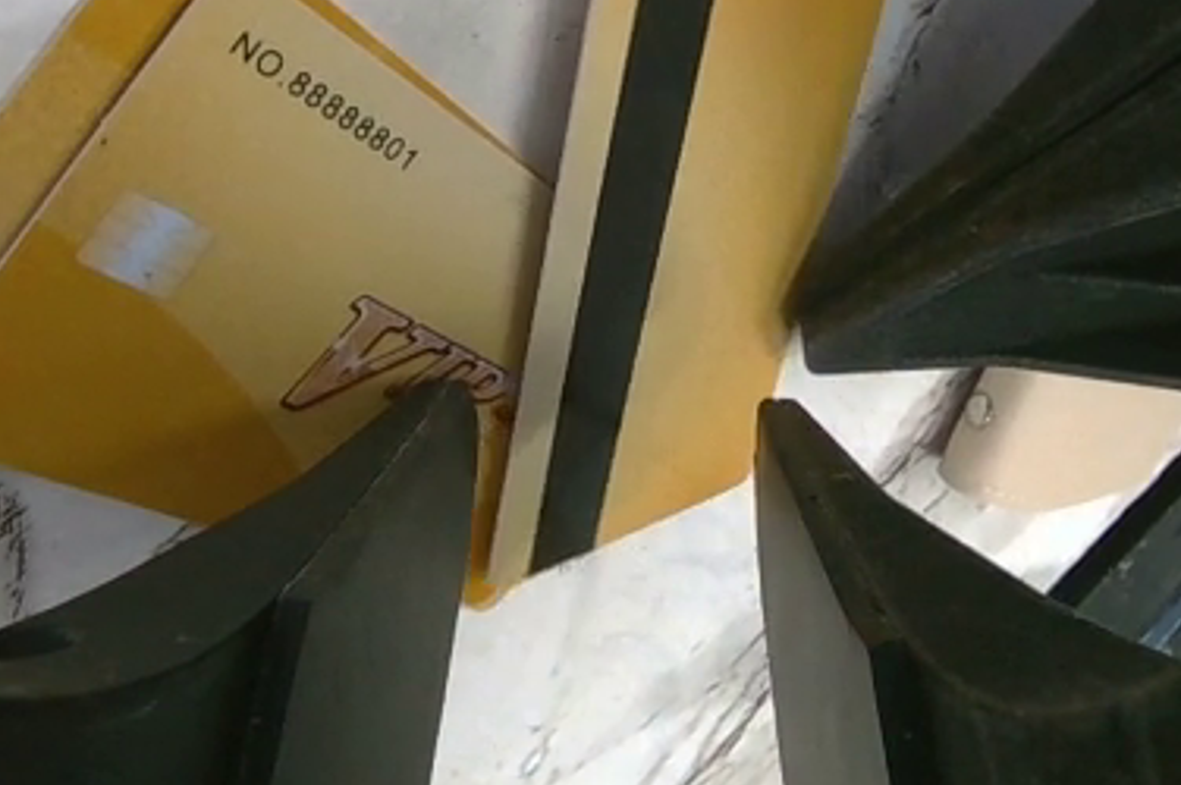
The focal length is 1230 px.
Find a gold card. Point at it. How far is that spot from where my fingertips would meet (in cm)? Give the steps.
Where the fingertips would meet: at (602, 427), depth ≈ 14.9 cm
Gold card: at (281, 240), depth ≈ 12.7 cm
Forward = object depth - fingertip depth = 12.7 - 14.9 = -2.2 cm
Right of the fingertips ≈ -3.2 cm
Down from the fingertips ≈ -2.2 cm
Distance = √(forward² + right² + down²) = √((-2.2)² + (-3.2)² + (-2.2)²) = 4.5 cm
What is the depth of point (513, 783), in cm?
20.6
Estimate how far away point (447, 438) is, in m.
0.13
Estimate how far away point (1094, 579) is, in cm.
33.8
